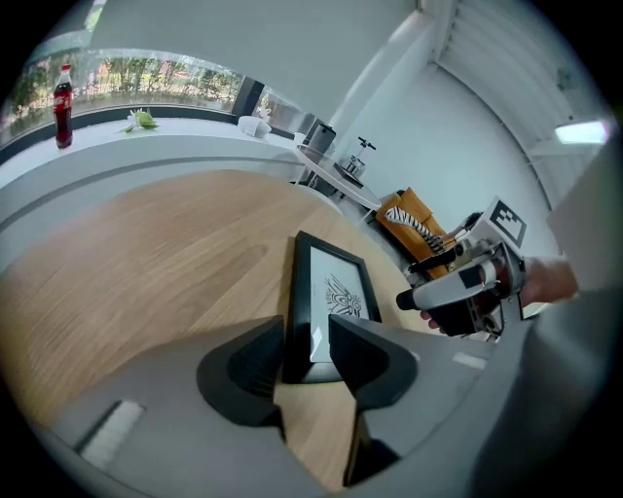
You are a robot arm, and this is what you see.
From the camera's viewpoint, the farther of the point at (337, 130) and the point at (382, 126) is the point at (382, 126).
Of the pair the point at (386, 231) and the point at (250, 124), the one farther out is the point at (386, 231).
The depth of the point at (284, 209) is 21 centimeters.
Looking through the camera, the point at (400, 143) is about 169 centimeters away.
Measured from the camera, the point at (331, 145) is 130 centimeters away.
